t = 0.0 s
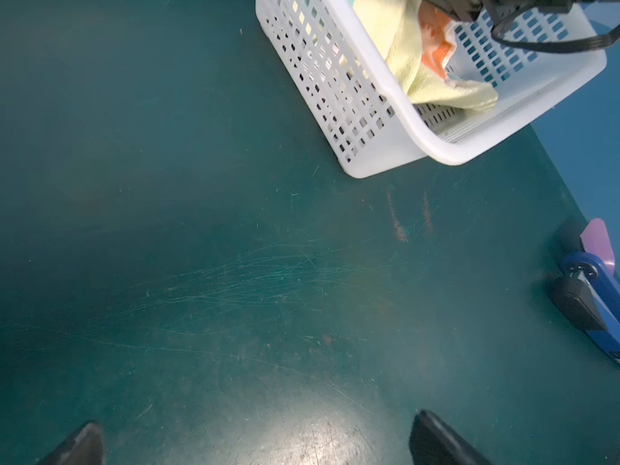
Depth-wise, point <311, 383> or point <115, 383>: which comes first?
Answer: Point <115, 383>
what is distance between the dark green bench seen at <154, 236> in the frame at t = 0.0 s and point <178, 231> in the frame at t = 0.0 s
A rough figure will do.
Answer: 2 centimeters
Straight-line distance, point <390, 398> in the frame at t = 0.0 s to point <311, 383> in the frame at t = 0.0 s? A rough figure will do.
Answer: 8 centimeters
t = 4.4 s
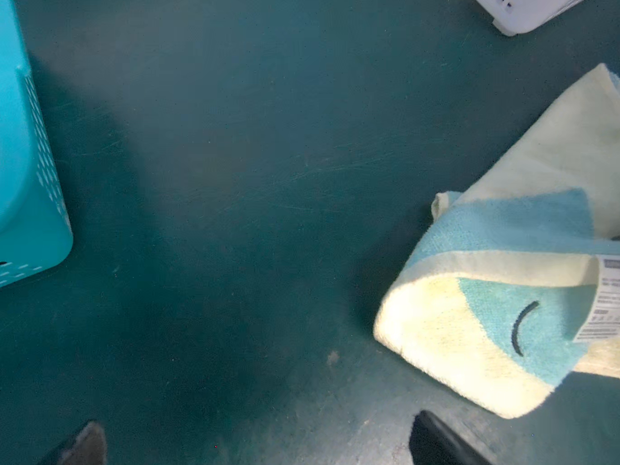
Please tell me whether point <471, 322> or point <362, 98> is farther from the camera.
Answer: Point <362, 98>
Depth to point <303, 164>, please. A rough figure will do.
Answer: 23 centimeters
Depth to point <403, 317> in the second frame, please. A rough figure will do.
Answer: 19 centimeters
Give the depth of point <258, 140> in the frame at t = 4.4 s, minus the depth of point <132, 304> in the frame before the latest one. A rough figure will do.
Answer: 4 centimeters
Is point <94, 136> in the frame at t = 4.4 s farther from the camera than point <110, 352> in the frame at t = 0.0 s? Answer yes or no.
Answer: Yes
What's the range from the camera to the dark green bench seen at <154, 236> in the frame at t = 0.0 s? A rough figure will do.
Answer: 20 centimeters
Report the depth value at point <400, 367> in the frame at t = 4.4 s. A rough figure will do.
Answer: 20 centimeters
